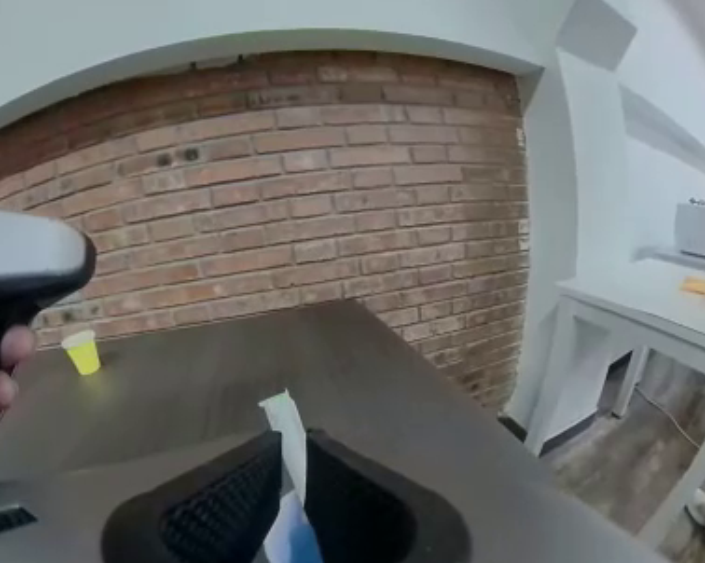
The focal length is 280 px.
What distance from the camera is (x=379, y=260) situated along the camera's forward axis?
80.0cm

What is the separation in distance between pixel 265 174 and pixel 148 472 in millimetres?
652

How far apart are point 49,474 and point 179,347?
37.0cm

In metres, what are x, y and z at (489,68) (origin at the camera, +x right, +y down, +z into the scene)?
(0.481, -0.691, 0.805)

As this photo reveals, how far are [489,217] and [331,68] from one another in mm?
646

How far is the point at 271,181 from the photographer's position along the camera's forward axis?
2.180ft

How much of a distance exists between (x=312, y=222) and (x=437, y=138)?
446 millimetres

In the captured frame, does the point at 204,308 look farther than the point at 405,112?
No

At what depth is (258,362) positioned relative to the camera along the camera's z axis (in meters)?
0.477

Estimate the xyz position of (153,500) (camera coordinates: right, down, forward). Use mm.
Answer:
(-44, 53, 46)

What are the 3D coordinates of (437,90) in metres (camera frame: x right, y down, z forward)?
(0.270, -0.555, 0.761)

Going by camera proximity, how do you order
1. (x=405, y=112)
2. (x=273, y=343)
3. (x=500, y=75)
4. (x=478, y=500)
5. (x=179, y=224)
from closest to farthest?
(x=478, y=500) → (x=273, y=343) → (x=179, y=224) → (x=405, y=112) → (x=500, y=75)

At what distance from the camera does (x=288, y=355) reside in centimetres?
50.4

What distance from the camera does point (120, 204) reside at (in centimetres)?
54.3

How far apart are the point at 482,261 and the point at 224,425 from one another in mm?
881

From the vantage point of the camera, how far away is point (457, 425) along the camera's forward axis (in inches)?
12.41

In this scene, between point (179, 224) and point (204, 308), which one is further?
point (204, 308)

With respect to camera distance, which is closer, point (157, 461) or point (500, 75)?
point (157, 461)

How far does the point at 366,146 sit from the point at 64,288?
30.01 inches

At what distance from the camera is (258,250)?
2.251 ft

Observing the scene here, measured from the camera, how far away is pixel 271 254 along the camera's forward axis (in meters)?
0.700

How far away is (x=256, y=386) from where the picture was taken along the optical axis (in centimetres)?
40.4

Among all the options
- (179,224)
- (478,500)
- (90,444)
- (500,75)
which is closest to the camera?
(478,500)
